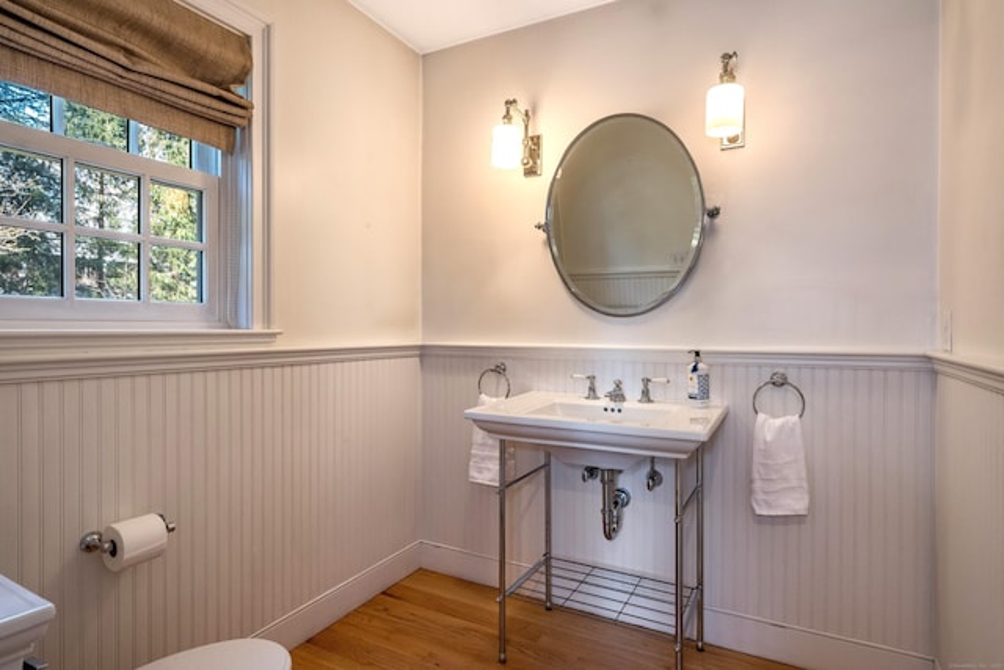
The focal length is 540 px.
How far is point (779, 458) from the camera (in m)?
1.816
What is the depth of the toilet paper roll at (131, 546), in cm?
135.6
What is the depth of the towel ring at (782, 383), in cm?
187.9
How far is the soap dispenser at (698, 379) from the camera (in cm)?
193.8
